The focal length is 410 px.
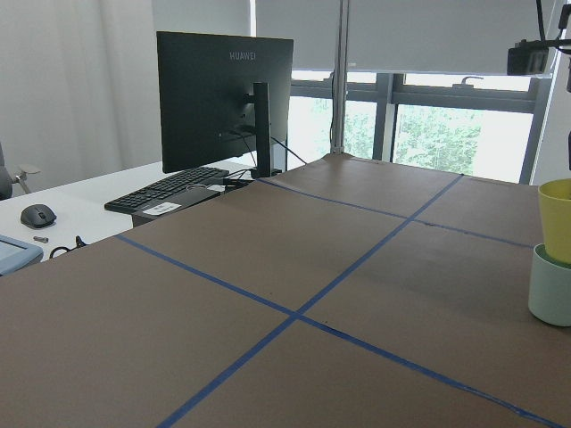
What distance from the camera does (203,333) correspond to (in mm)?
494

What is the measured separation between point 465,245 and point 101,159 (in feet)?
7.665

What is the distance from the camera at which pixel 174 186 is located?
4.155ft

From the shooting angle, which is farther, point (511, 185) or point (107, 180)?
point (107, 180)

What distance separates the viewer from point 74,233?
3.248ft

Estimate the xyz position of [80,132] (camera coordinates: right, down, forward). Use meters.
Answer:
(-1.234, -0.503, 2.493)

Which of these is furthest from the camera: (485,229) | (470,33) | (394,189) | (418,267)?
(470,33)

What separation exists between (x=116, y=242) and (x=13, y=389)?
33.4 cm

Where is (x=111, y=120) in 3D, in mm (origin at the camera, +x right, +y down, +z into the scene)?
(-1022, -557, 2426)

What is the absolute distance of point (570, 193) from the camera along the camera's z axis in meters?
0.518

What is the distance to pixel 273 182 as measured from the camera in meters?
1.041

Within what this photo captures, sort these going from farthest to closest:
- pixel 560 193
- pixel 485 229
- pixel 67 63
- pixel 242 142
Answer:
pixel 67 63, pixel 242 142, pixel 485 229, pixel 560 193

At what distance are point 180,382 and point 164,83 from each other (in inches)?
27.07

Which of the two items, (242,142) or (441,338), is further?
(242,142)

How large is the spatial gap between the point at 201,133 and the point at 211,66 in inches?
6.37

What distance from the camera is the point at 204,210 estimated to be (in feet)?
2.815

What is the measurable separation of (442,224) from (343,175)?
1.168 ft

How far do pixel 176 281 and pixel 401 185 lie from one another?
642 millimetres

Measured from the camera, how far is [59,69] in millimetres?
2353

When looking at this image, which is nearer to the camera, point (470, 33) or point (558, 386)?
point (558, 386)

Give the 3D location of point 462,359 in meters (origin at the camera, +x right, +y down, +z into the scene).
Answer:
(0.194, 0.158, 0.452)

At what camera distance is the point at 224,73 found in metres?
1.045

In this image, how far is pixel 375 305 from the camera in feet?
1.801
